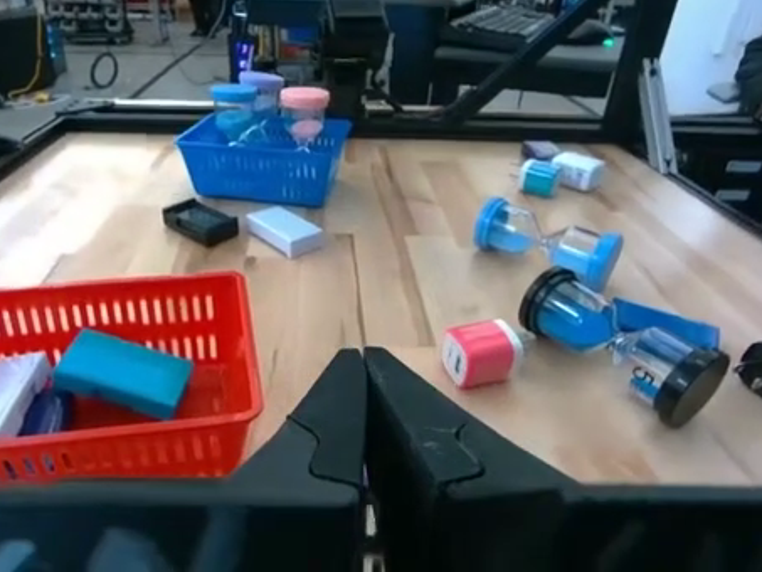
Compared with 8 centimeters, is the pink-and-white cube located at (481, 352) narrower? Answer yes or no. yes
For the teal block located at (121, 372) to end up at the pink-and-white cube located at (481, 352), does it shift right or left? right
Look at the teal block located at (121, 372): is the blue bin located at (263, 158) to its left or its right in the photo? right
